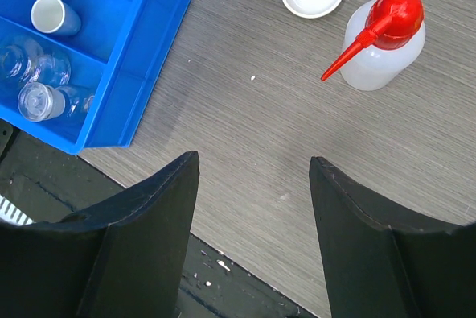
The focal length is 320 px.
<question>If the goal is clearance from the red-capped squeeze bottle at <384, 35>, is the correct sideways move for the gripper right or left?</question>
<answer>Left.</answer>
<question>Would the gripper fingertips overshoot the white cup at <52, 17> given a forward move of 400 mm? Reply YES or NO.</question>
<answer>YES.</answer>
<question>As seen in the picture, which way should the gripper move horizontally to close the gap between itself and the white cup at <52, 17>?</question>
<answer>Left.</answer>
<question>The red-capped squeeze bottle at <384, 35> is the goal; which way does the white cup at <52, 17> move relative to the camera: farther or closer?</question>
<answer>Closer.</answer>
